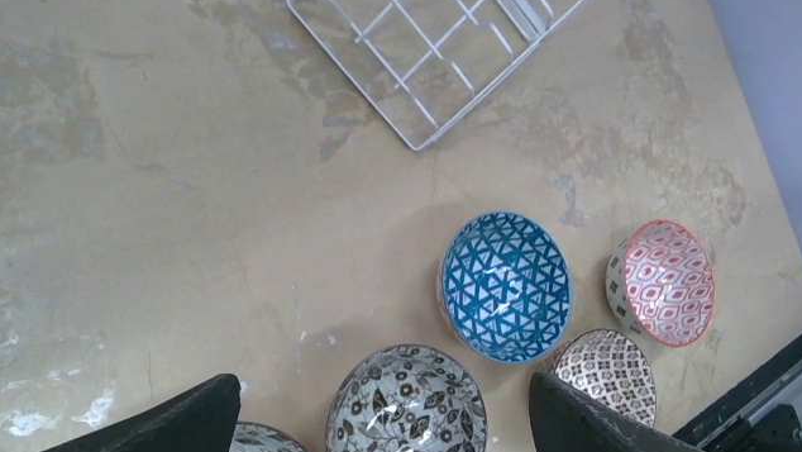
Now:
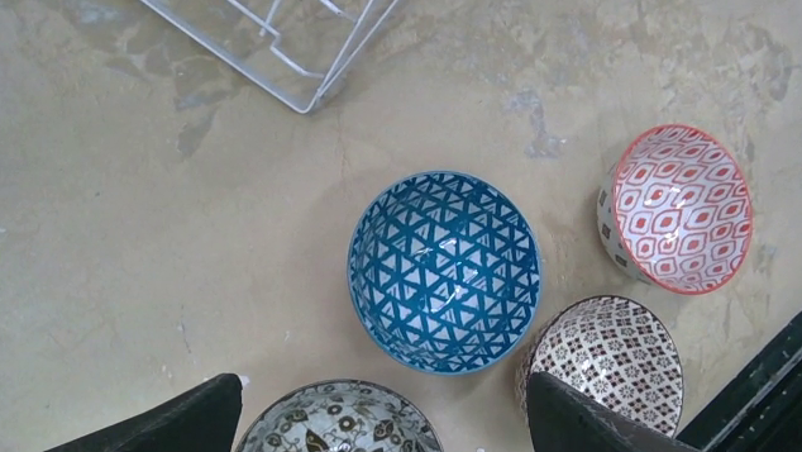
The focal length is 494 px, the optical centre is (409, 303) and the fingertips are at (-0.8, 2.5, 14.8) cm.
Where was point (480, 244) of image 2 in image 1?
[524, 276]
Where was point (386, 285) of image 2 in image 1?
[452, 290]
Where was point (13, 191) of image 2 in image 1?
[196, 154]
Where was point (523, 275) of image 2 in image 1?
[555, 303]
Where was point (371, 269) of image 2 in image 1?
[445, 275]
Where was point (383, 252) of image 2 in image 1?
[455, 265]
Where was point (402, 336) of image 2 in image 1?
[459, 330]
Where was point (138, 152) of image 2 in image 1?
[290, 148]
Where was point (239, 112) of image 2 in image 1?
[367, 137]
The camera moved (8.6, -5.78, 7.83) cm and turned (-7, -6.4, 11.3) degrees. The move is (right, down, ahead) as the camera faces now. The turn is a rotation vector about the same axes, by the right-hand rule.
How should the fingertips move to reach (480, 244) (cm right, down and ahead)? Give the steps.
Same point in image 1: (524, 276)
Lens distortion: small
With the camera's turn undone = (524, 276) rotated by (7, 6.4, -11.3) degrees = (572, 184)
Disparity in x = 572 - 480 = 92 px
Pixels from centre = 572 - 409 = 163 px
Depth = (focal length · move right - pixels from centre · move ahead) / disparity = (494 · 8.6 - 163 · 7.83) / 92 = (4248.4 - 1276.29) / 92 = 2972.11 / 92 = 32.3 cm
Right of the camera = (x - centre x) · depth / focal length = (480 - 409) · 32.3 / 494 = 4.6 cm
Down from the camera = (y - centre y) · depth / focal length = (244 - 303) · 32.3 / 494 = -3.9 cm
From the fingertips = (right, down, depth) - fingertips = (4.6, -3.9, 32.3) - (-0.8, 2.5, 14.8) = (5.4, -6.4, 17.5) cm
If I closed now, would that point be between the fingertips? no
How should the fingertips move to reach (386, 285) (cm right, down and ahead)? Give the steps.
Same point in image 1: (452, 290)
Lens distortion: small
With the camera's turn undone = (452, 290) rotated by (7, 6.4, -11.3) degrees = (499, 215)
Disparity in x = 499 - 386 = 113 px
Pixels from centre = 499 - 409 = 90 px
Depth = (focal length · move right - pixels from centre · move ahead) / disparity = (494 · 8.6 - 90 · 7.83) / 113 = (4248.4 - 704.7) / 113 = 3543.7 / 113 = 31.4 cm
Right of the camera = (x - centre x) · depth / focal length = (386 - 409) · 31.4 / 494 = -1.5 cm
Down from the camera = (y - centre y) · depth / focal length = (285 - 303) · 31.4 / 494 = -1.1 cm
From the fingertips = (right, down, depth) - fingertips = (-1.5, -1.1, 31.4) - (-0.8, 2.5, 14.8) = (-0.7, -3.6, 16.6) cm
If I closed now, would that point be between the fingertips? no
